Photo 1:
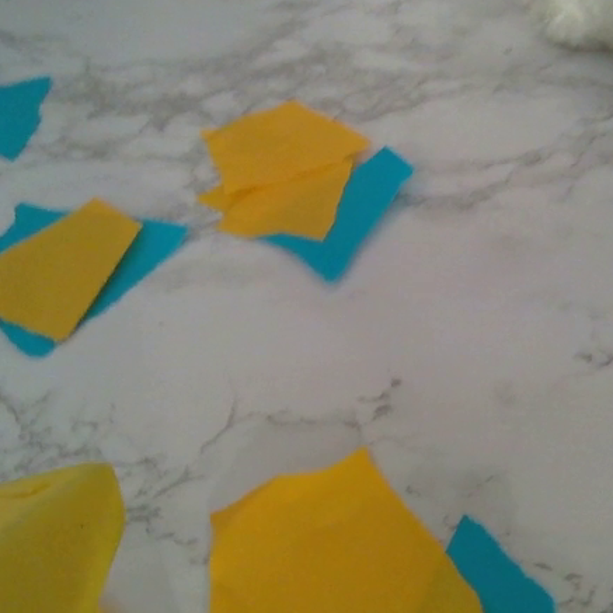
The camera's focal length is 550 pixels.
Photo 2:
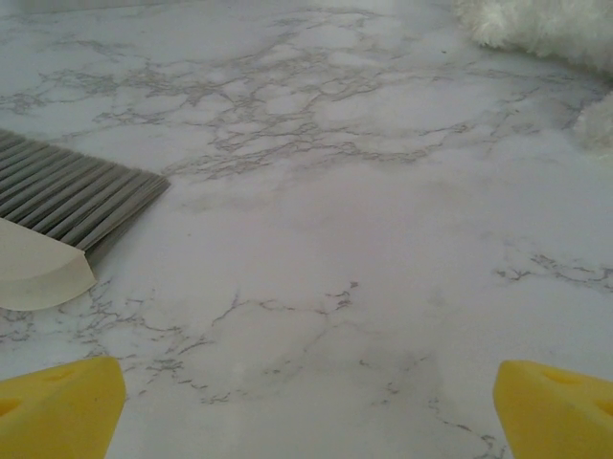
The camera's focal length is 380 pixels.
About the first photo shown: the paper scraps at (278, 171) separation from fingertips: 19 cm
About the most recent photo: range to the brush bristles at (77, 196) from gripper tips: 18 cm
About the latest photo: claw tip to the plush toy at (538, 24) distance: 28 cm
